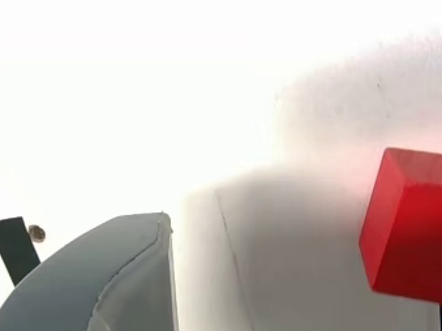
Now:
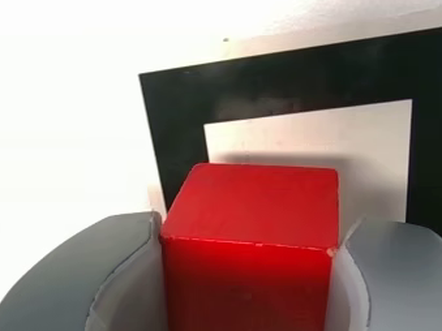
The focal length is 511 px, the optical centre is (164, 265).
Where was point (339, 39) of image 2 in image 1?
out of view
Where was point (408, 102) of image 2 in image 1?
out of view
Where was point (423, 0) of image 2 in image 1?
out of view
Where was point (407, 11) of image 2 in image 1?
out of view
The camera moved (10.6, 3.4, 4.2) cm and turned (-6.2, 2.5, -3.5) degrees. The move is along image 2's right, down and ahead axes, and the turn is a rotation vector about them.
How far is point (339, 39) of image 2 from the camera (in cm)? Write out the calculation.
Same point in image 1: out of view, so can't triangulate
Depth by eye ≈ 14.2 cm
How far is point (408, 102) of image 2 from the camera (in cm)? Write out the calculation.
Same point in image 1: out of view, so can't triangulate
Depth by eye ≈ 14.6 cm
